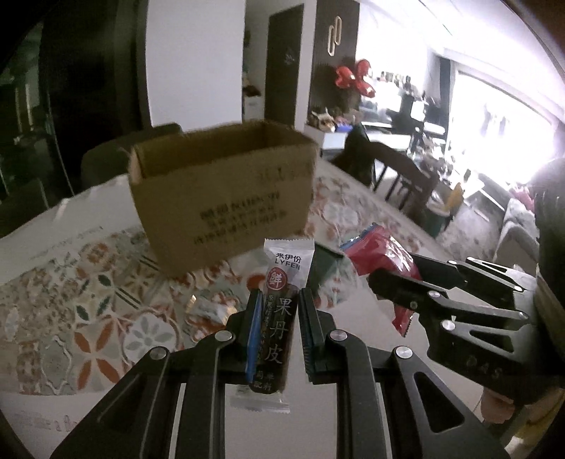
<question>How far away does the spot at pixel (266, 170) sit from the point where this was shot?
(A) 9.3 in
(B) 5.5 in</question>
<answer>A</answer>
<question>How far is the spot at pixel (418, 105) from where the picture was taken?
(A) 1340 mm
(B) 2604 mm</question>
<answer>B</answer>
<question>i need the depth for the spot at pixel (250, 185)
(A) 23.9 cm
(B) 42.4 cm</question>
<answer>A</answer>
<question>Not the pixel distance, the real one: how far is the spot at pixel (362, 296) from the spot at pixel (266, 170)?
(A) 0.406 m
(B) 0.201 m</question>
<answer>B</answer>
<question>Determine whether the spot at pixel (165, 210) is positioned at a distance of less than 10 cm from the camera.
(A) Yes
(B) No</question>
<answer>B</answer>
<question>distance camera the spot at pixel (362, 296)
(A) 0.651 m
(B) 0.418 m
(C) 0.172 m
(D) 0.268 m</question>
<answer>D</answer>
